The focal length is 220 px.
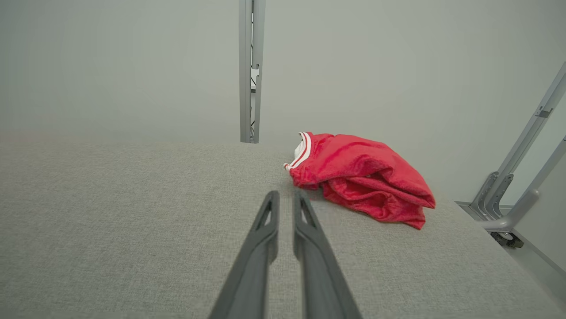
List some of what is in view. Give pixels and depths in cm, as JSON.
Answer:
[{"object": "garment", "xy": [357, 173], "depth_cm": 29.2}, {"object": "metal frame leg", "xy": [500, 190], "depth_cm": 85.5}]

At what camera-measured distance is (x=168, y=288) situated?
7.39 inches

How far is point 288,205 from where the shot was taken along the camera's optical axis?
291 millimetres

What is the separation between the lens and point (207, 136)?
0.782 m

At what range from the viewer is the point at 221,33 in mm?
637

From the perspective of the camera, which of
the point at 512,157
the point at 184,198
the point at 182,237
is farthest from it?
the point at 512,157

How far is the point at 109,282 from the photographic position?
186mm

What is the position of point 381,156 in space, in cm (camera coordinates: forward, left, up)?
(29.1, -13.2, 2.7)

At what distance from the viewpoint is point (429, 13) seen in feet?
2.008

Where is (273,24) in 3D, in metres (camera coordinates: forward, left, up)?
(0.636, 0.028, 0.448)

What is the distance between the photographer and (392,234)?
0.276 m

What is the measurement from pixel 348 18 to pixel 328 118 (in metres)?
0.296

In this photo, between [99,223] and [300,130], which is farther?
[300,130]

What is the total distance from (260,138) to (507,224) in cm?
96.7

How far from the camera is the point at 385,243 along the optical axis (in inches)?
10.32

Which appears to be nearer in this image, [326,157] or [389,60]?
[326,157]

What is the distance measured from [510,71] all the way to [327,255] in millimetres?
1018

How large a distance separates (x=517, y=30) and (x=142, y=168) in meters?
1.073
